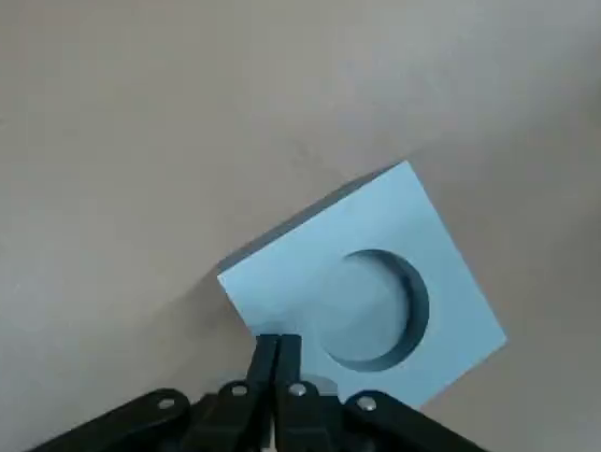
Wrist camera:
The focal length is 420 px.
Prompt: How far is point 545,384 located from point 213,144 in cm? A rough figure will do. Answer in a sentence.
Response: They're about 25 cm apart.

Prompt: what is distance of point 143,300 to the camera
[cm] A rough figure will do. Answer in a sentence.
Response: The camera is 23 cm from point 143,300.

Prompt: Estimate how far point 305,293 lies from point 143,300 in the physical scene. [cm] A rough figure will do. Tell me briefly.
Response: roughly 11 cm

